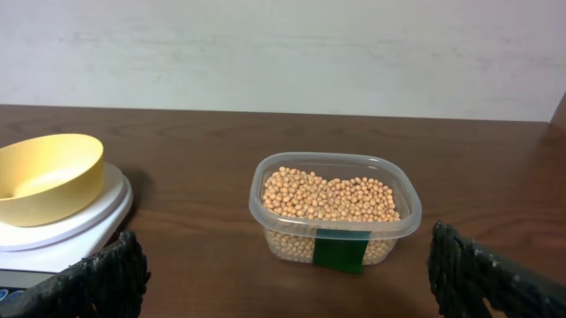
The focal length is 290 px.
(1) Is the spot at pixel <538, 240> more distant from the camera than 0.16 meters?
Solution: Yes.
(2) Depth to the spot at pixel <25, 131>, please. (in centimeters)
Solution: 53.3 centimeters.
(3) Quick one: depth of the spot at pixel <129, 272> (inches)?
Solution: 3.5 inches.
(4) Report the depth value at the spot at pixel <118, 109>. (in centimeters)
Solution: 62.6 centimeters.
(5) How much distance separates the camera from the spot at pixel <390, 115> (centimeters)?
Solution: 62.1 centimeters.
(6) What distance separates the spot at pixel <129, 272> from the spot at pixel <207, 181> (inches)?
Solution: 13.0 inches.
